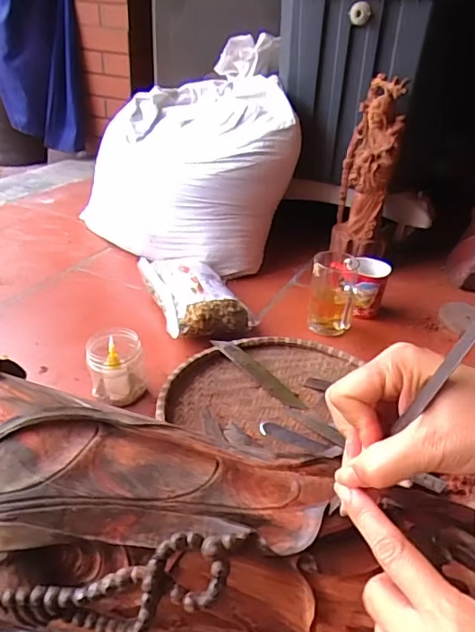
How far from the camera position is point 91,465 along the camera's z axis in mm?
315

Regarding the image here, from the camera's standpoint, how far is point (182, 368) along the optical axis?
2.398ft

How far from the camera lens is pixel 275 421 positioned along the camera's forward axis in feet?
2.25

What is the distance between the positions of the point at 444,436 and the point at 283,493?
0.372ft

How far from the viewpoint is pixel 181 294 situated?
33.03 inches

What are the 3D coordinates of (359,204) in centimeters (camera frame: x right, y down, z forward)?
(24.6, -22.4, 102.0)

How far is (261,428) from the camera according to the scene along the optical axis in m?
0.67

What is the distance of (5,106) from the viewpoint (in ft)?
5.82

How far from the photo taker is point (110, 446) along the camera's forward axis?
0.33 meters

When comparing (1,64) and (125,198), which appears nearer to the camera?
(125,198)

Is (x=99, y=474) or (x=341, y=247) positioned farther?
(x=341, y=247)

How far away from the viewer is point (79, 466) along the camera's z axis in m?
0.31

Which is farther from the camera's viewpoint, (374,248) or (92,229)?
(92,229)

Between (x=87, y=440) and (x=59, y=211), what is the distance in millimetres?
1100

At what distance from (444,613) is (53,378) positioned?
63.8 cm

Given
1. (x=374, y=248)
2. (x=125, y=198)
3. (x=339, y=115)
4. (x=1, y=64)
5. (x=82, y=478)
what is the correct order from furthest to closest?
(x=1, y=64) > (x=339, y=115) > (x=125, y=198) > (x=374, y=248) > (x=82, y=478)

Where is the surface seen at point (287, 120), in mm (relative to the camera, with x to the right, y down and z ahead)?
(99, -391, 1015)

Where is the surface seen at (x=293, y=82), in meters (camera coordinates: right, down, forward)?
(0.125, -0.520, 1.132)

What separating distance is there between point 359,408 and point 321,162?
1.24 m

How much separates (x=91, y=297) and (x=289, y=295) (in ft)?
1.26

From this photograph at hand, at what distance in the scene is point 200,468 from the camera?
0.33 m

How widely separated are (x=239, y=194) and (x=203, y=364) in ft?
1.30

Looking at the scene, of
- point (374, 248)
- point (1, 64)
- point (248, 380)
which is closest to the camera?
point (248, 380)
